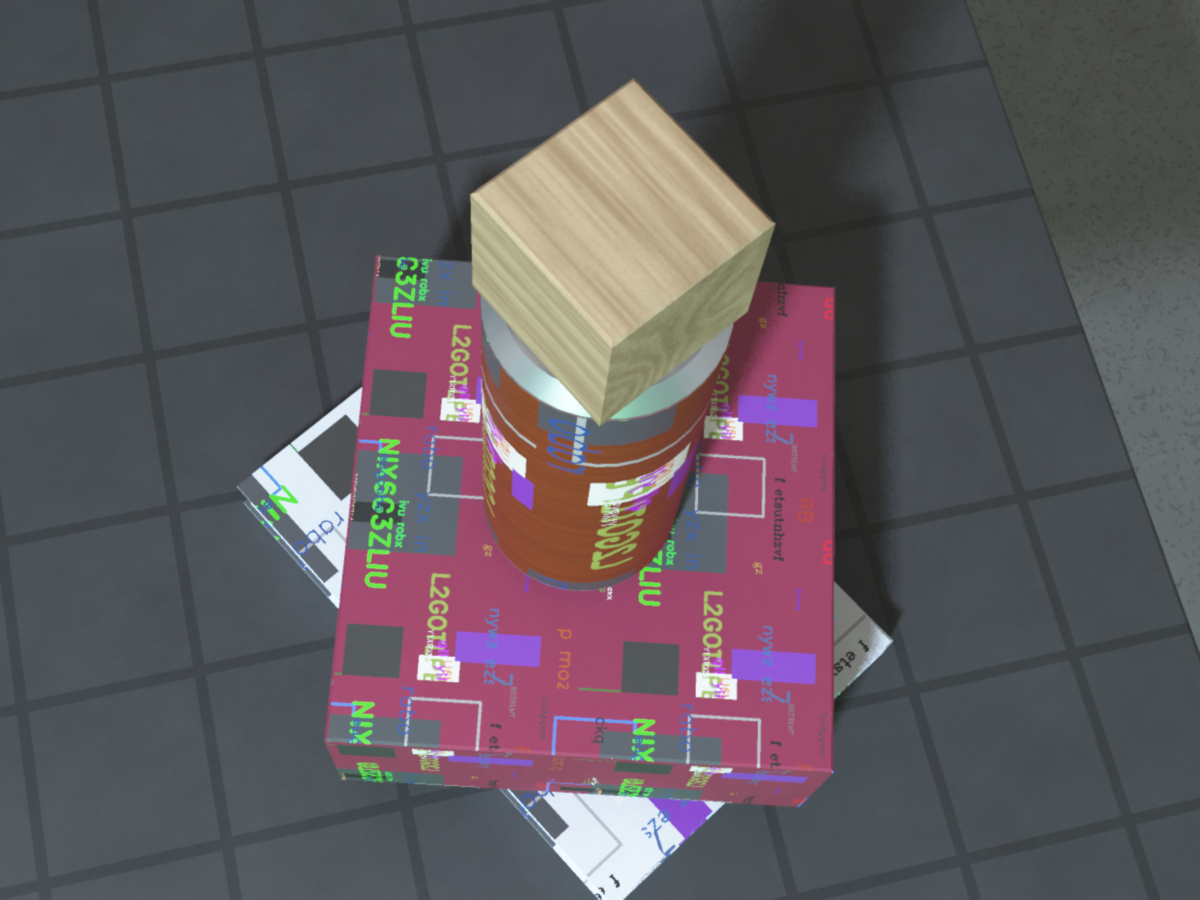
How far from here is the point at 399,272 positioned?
0.51 meters

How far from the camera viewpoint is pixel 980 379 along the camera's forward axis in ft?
1.94

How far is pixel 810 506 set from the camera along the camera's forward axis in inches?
19.35

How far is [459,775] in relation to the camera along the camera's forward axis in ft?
1.64

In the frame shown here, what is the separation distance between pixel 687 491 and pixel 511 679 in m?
0.07

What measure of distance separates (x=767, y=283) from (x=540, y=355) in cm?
17.6

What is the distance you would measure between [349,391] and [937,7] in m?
0.26

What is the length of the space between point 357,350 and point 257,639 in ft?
0.33

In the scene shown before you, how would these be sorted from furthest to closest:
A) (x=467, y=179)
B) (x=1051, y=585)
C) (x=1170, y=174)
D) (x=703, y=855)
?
(x=1170, y=174), (x=467, y=179), (x=1051, y=585), (x=703, y=855)

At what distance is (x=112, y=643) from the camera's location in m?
0.54

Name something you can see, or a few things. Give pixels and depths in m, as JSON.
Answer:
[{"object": "box", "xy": [622, 658], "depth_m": 0.473}]

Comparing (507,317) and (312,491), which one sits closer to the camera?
(507,317)

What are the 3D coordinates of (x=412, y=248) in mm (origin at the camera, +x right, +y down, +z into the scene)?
(-63, -68, 595)

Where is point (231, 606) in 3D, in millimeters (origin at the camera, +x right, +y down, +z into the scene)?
(-115, 49, 548)

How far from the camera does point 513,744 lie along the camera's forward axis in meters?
0.46

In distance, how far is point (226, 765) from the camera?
1.741 ft

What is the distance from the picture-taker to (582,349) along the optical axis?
0.33 meters

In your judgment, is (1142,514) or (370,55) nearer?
(1142,514)
